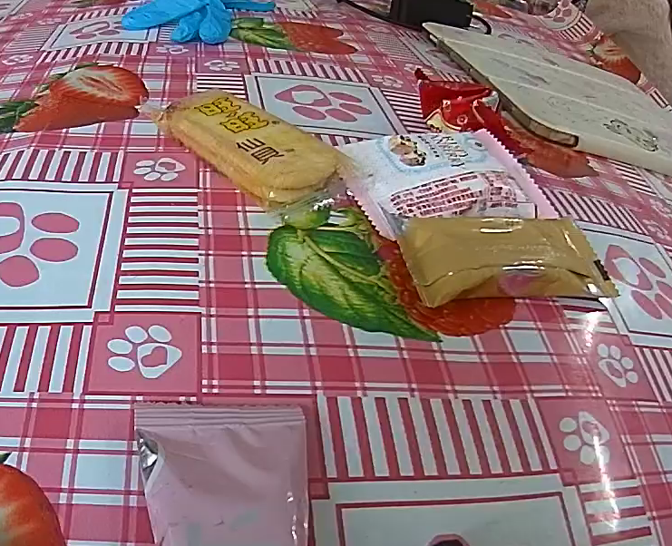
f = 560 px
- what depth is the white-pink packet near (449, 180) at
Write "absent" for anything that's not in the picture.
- That's 20.6 cm.
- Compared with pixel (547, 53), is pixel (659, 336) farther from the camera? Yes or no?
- No.
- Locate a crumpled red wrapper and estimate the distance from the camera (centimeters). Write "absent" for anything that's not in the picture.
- (462, 103), 25.4 cm
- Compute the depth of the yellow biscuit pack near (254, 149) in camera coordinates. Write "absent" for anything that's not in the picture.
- It's roughly 20.0 cm from the lens.
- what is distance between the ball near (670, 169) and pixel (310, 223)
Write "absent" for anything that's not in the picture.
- absent
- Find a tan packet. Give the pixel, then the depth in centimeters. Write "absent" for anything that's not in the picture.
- (503, 262), 17.7 cm
